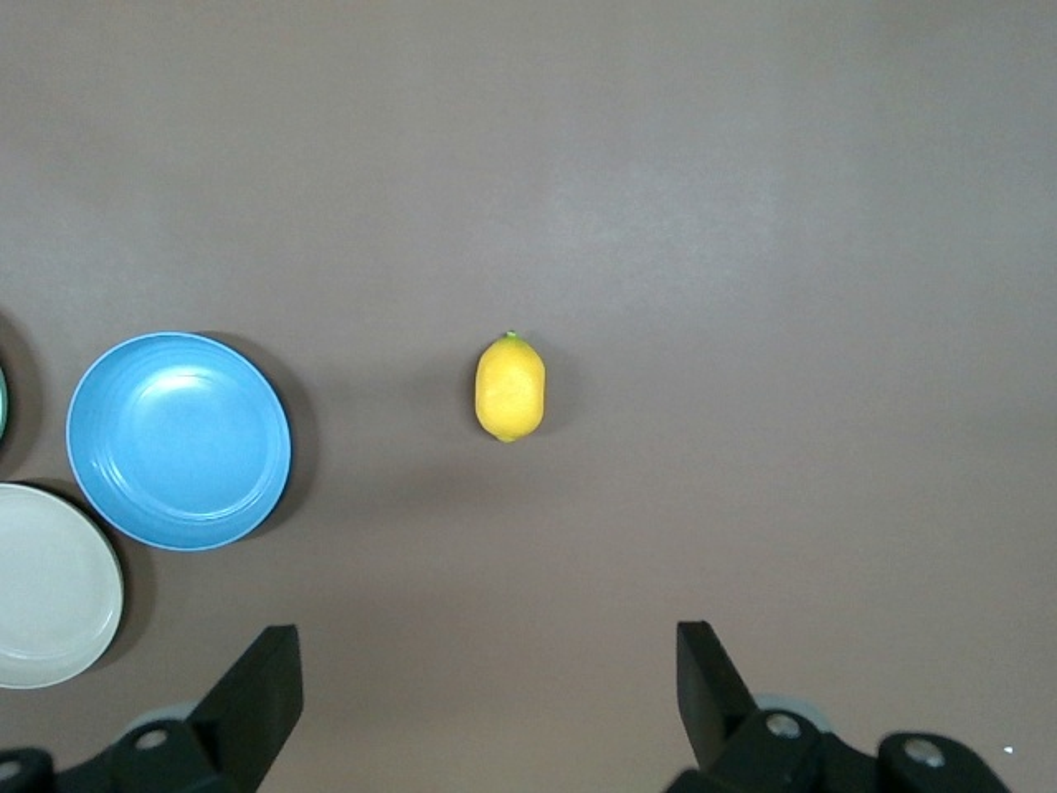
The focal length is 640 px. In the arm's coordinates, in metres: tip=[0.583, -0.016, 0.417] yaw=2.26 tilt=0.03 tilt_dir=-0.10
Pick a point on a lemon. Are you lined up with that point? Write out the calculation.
Lemon: at (512, 370)
Spot straight below the gripper: (525, 412)
Offset right in the picture: about -0.009 m
Offset up in the picture: about 0.033 m
Picture right, in the arm's axes = (cos(yaw), sin(yaw)) = (cos(2.26), sin(2.26)) = (-0.636, 0.772)
Picture up, in the arm's axes = (-sin(yaw), cos(yaw)) = (-0.772, -0.636)
Move = offset right * picture right + offset up * picture up = -0.009 * (-0.636, 0.772) + 0.033 * (-0.772, -0.636) = (-0.020, -0.028) m
Target = tip + move = (0.583, -0.016) + (-0.020, -0.028) = (0.563, -0.044) m
Distance to move = sqrt((-0.020)^2 + (-0.028)^2) = 0.034 m
Lined up (within 0.02 m)? 0.034 >= 0.02, so no
